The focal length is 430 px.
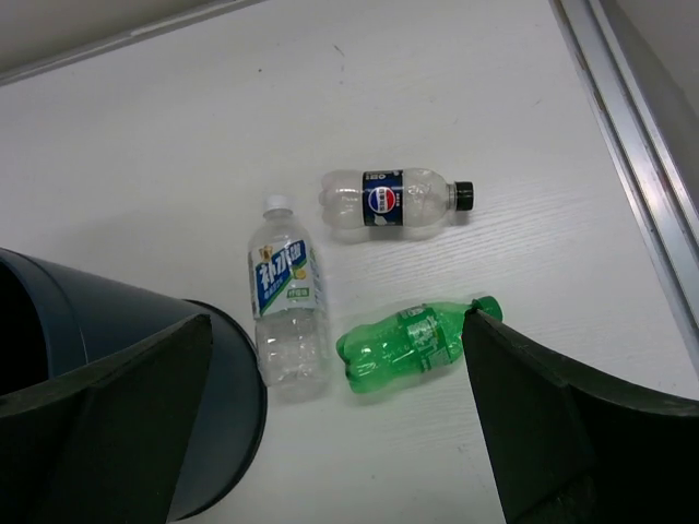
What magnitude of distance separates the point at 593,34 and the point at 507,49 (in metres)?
0.10

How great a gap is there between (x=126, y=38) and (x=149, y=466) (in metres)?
0.71

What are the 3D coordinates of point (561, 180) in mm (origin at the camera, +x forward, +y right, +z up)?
(456, 223, 90)

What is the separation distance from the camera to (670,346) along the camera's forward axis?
1.306ft

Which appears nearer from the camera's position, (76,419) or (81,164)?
(76,419)

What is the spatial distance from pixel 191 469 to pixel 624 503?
0.33m

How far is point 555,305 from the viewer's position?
0.42 m

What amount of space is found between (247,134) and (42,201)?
0.985 ft

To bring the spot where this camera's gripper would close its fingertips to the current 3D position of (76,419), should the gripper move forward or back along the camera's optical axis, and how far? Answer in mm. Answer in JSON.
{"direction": "back", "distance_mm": 72}

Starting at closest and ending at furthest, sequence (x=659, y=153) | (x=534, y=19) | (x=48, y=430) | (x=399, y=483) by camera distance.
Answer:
(x=48, y=430), (x=399, y=483), (x=659, y=153), (x=534, y=19)

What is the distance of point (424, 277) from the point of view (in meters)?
0.46

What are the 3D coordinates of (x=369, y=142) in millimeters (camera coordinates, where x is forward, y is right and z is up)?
(508, 21, 145)

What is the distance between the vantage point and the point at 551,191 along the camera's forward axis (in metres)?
0.46

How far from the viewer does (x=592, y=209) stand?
442 mm

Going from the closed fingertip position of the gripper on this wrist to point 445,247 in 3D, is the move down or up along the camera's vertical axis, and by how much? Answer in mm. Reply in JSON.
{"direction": "up", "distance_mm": 38}

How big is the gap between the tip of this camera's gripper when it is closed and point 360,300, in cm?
31.3

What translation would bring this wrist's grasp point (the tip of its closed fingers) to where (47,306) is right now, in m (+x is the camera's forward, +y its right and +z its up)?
(0.081, -0.159, -0.003)

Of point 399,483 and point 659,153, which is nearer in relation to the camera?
point 399,483

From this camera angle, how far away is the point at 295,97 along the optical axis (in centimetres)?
54.5

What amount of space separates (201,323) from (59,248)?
530 millimetres

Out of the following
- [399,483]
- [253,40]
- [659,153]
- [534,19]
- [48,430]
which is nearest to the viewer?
[48,430]

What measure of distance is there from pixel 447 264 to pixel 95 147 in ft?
1.63

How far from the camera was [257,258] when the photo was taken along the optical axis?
16.77 inches

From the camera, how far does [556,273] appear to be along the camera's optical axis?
17.02 inches

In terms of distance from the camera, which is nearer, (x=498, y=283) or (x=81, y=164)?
(x=498, y=283)

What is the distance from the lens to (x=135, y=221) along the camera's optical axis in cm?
54.2

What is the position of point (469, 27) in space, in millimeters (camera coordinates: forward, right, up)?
(526, 144, 292)
